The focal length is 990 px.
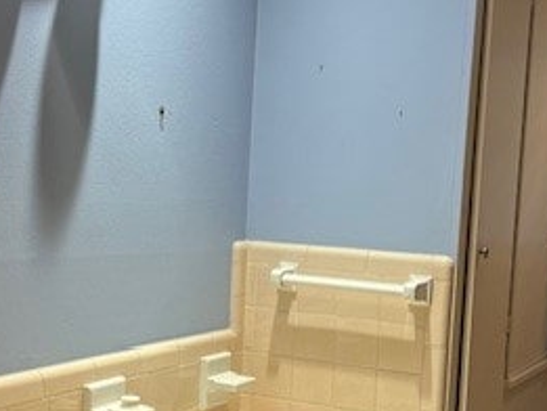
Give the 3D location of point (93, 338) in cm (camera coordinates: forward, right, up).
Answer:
(198, -36, -27)

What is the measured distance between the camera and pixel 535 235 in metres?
2.88

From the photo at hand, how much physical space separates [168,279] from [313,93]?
607 mm

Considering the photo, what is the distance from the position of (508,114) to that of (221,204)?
76cm

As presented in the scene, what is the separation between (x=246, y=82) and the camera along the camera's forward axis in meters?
2.50

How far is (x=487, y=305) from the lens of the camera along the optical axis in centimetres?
244

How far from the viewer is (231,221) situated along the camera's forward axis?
2475 millimetres

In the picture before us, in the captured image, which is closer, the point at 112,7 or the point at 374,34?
the point at 112,7

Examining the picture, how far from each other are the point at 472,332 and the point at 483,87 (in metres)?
0.58

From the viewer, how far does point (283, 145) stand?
250cm

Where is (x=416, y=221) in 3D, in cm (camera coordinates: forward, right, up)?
(234, 34, -4)

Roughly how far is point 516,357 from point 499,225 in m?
0.46

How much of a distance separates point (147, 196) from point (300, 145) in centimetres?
50

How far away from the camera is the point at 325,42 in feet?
8.03

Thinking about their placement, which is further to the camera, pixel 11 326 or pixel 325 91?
pixel 325 91

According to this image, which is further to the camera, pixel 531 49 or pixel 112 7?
pixel 531 49

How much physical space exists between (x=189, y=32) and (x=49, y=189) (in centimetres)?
59

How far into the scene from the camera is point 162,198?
2187 mm

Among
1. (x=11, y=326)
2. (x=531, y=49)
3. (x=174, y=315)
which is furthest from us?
(x=531, y=49)

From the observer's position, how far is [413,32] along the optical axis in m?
2.35

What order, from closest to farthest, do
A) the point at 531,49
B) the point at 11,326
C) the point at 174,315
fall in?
the point at 11,326
the point at 174,315
the point at 531,49

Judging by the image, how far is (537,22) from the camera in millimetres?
2690

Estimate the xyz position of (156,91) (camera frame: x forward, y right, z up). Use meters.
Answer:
(2.15, -0.25, 0.24)
